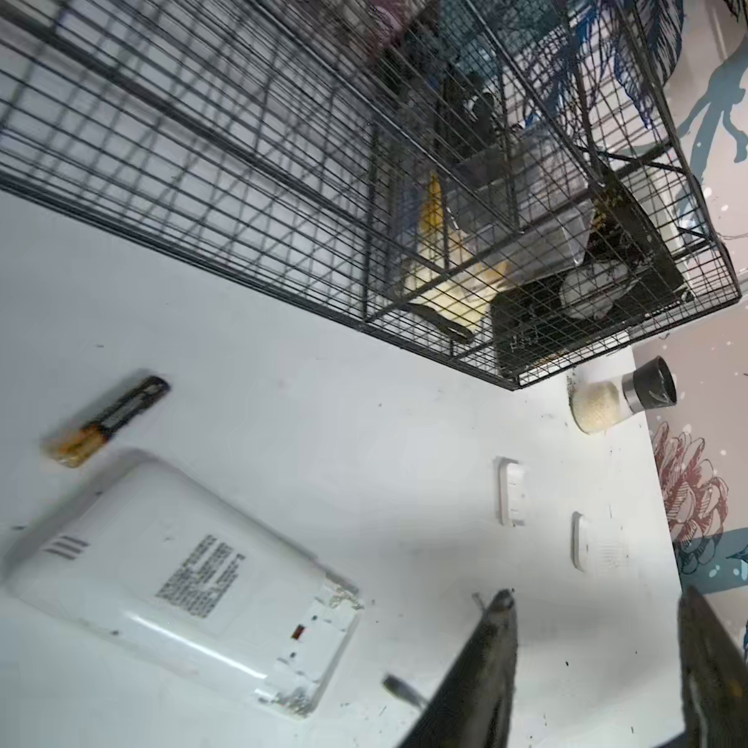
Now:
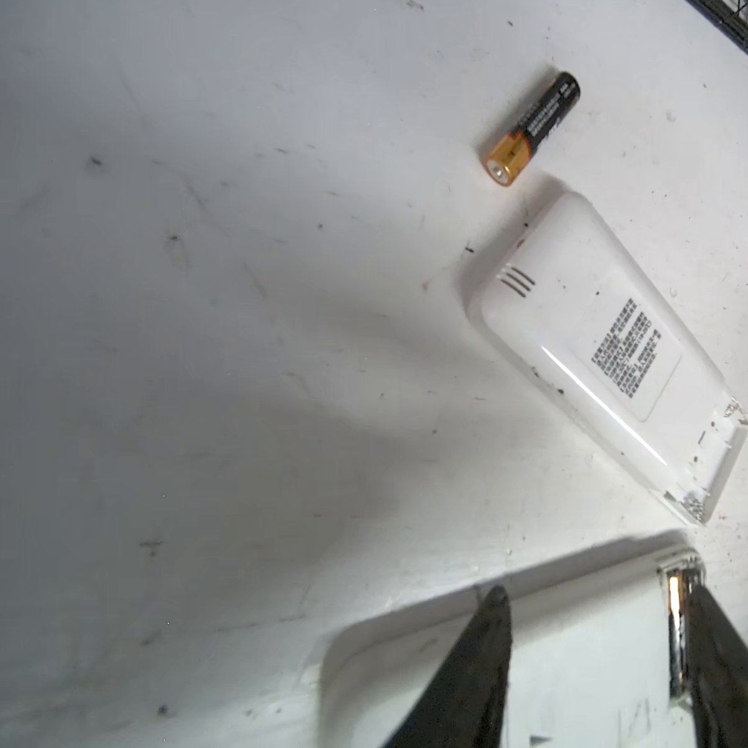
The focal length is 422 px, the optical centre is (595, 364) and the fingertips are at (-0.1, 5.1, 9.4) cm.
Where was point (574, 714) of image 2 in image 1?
out of view
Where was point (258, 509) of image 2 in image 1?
out of view
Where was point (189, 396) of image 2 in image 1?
out of view
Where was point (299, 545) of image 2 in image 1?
out of view
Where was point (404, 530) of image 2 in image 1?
out of view
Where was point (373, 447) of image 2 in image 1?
out of view
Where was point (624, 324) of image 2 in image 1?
[200, 556]
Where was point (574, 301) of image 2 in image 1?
[136, 550]
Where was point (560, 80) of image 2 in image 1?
[146, 383]
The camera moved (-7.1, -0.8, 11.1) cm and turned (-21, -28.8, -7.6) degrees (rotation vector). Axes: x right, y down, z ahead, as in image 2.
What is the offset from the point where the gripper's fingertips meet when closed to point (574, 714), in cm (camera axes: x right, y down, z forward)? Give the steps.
In image 1: out of view, so can't triangulate
Estimated depth ≈ 13.0 cm
Right of the camera ≈ -0.6 cm
Down from the camera ≈ 10.1 cm
Offset = (right, down, depth) − fingertips = (-0.6, 10.1, 13.0) − (-0.1, 5.1, 9.4) = (-0.5, 5.0, 3.6) cm
Between the fingers? no
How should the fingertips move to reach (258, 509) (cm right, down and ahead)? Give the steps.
In image 1: out of view, so can't triangulate
Estimated depth ≈ 9.9 cm
Right of the camera ≈ -7.9 cm
Down from the camera ≈ 3.2 cm
Offset = (right, down, depth) − fingertips = (-7.9, 3.2, 9.9) − (-0.1, 5.1, 9.4) = (-7.8, -1.9, 0.5) cm
Between the fingers? no
